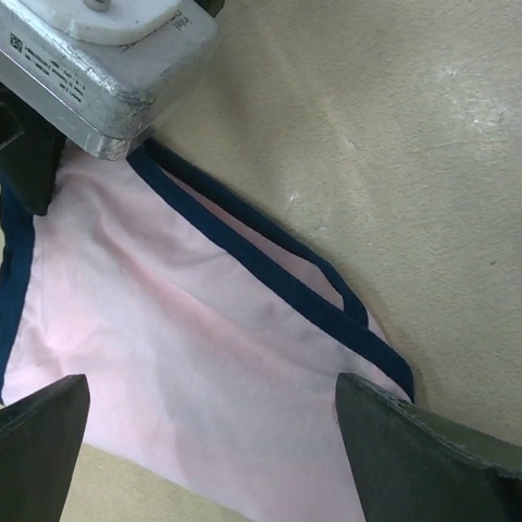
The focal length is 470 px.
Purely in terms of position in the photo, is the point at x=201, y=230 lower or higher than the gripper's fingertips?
higher
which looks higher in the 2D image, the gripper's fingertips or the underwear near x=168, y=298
the underwear near x=168, y=298
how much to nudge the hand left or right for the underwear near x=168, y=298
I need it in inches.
left by 0.7 in
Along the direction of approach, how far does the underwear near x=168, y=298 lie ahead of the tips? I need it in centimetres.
5.7 cm
